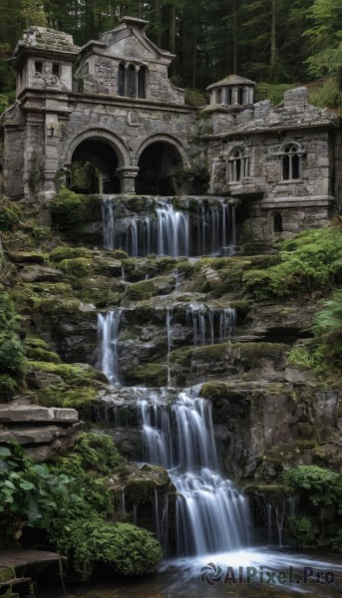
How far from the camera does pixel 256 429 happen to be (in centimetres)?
1428

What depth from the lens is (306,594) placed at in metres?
10.1

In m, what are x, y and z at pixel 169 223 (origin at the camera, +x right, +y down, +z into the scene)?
(-0.07, -2.69, 24.91)

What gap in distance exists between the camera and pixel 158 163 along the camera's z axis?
103ft

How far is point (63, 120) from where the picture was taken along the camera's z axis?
87.7 ft

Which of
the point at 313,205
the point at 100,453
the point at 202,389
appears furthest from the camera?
the point at 313,205

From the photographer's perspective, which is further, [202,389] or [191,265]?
[191,265]

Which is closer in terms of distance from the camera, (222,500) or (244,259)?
(222,500)

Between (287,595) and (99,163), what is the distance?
2358 cm

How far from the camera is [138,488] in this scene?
11.8 m

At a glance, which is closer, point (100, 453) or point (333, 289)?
point (100, 453)

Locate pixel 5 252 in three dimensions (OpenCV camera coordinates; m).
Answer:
(-4.63, -1.30, 19.52)

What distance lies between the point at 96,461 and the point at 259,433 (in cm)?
382

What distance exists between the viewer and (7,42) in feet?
116

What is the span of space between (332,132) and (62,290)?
1341 cm

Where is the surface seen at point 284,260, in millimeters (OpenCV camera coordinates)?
(3295, -1113, 20219)

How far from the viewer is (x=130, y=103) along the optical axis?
28.3 m

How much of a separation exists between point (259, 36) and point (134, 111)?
1003 cm

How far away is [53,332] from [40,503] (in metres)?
7.53

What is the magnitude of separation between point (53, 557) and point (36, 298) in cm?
902

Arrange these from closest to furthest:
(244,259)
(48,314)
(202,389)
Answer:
(202,389) < (48,314) < (244,259)

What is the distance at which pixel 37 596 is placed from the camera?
9.57m

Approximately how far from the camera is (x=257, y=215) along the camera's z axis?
27328 millimetres
